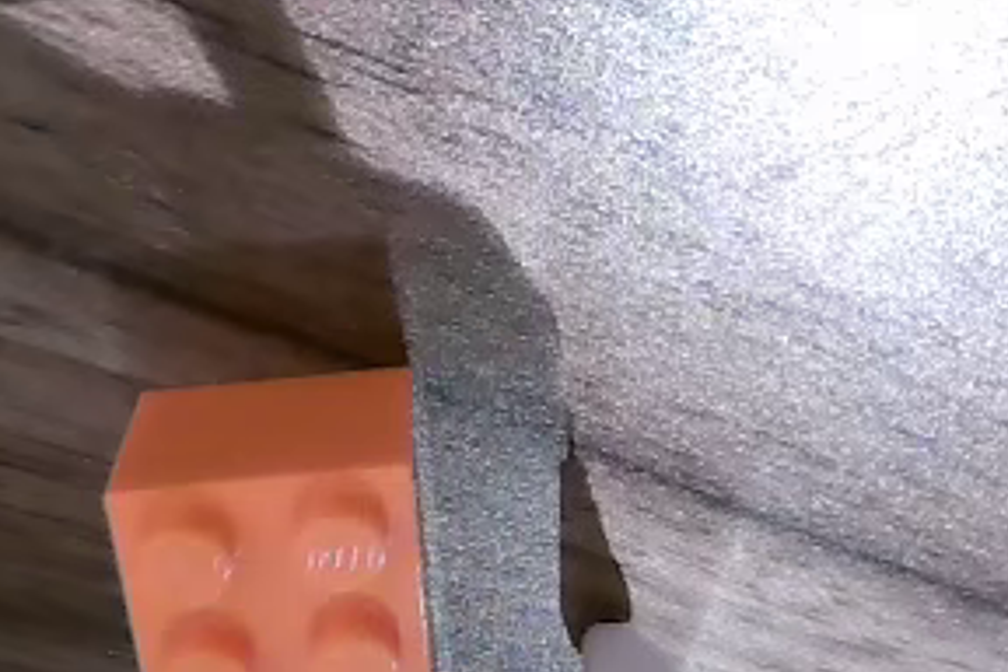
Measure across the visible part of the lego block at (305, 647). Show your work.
Real size ≈ 1.6 cm
Edges: (143, 663), (425, 636)
Apparent size = √((425 − 143)² + (663 − 636)²) = 283 px
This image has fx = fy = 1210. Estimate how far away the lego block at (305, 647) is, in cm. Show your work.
Distance = focal length × real size / apparent size = 1210 × 1.6 / 283 = 6.8 cm
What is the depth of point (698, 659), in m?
0.09
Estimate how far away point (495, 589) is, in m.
0.08
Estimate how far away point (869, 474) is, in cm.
8.0
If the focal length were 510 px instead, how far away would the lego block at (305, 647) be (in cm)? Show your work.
Distance = focal length × real size / apparent size = 510 × 1.6 / 283 = 2.9 cm
